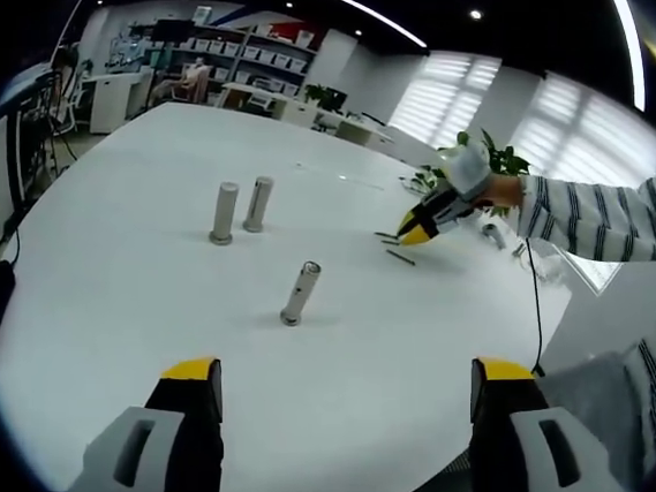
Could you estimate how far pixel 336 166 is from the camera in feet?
2.17

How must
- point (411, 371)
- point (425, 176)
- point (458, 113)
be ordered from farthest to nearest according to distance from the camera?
point (458, 113) > point (425, 176) > point (411, 371)

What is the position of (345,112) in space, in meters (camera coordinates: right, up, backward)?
(0.252, 2.167, -3.502)

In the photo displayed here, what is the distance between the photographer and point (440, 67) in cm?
283.7

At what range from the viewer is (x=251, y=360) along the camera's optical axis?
0.16m

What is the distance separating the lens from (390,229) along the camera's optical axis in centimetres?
44.9

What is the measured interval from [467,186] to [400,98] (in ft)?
14.30

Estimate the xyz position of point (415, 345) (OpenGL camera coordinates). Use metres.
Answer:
(0.094, -0.107, -0.235)

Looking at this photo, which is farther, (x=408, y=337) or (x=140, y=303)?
(x=408, y=337)

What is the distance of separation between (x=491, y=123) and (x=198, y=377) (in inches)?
126.89

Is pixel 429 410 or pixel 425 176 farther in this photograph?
pixel 425 176

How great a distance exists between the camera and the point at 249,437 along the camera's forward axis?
4.48 inches

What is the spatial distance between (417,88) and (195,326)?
4462 millimetres

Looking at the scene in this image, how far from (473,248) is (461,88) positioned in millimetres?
3315

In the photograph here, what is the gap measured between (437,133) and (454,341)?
3481 mm

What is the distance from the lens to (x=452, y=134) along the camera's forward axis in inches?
106.84

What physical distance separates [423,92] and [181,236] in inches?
166.05

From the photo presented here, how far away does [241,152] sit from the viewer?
1.613ft

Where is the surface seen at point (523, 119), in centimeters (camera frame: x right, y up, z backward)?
(212.3, 144.5, -174.2)

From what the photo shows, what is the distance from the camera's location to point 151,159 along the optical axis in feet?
1.09

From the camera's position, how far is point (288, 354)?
17.9cm

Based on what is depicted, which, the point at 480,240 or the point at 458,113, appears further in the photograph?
the point at 458,113

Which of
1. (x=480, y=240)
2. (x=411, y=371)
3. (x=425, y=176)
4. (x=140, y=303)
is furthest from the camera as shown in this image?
(x=425, y=176)
